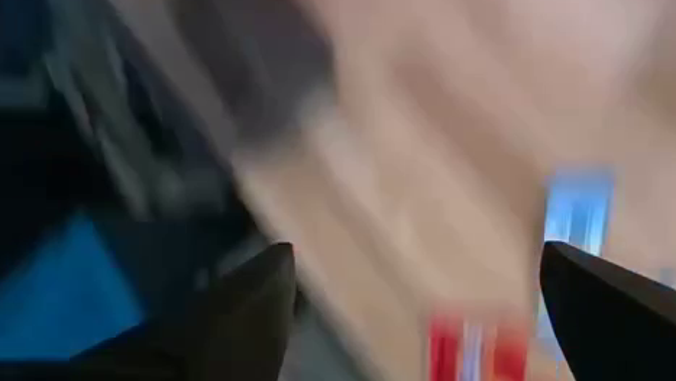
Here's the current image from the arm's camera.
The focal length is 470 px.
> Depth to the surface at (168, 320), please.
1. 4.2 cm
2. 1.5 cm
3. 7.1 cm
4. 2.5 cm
3
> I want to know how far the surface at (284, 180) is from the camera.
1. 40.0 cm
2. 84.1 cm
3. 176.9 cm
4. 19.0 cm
1
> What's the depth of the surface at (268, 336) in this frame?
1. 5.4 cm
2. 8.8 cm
2
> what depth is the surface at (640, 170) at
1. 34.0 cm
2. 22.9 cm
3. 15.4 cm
2
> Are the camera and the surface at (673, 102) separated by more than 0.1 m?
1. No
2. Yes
2
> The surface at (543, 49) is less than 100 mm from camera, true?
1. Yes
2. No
2
